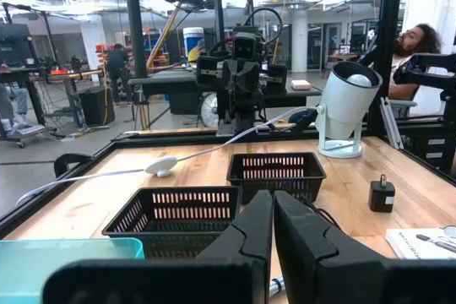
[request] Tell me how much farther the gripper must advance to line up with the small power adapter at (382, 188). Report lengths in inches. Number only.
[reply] 9.8
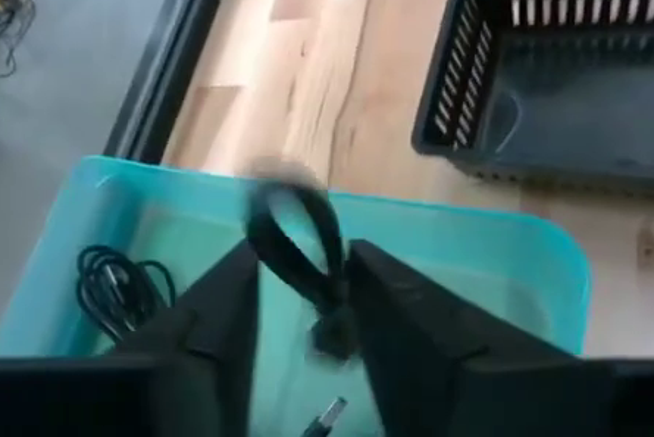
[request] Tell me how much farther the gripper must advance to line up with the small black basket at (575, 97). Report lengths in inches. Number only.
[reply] 4.8
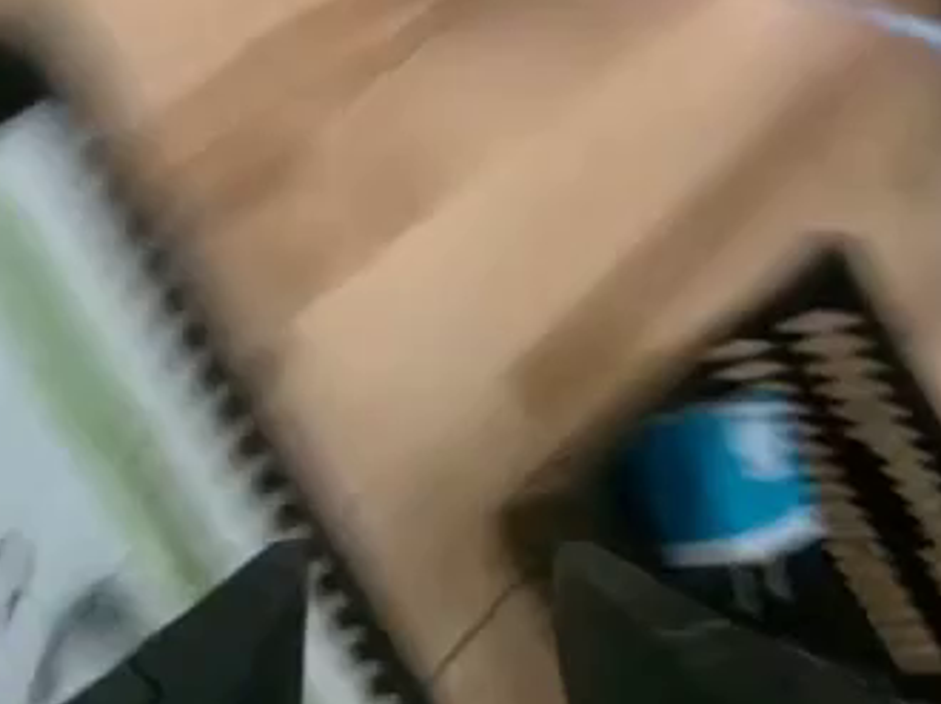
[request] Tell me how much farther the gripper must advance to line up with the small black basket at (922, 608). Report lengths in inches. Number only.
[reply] 4.7
